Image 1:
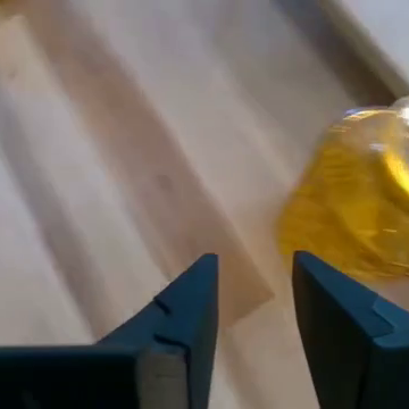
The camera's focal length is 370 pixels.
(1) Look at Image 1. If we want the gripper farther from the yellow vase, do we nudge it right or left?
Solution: left
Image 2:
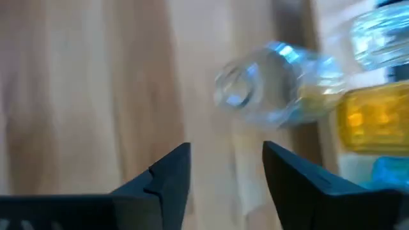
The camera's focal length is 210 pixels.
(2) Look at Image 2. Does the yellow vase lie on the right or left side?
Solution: right
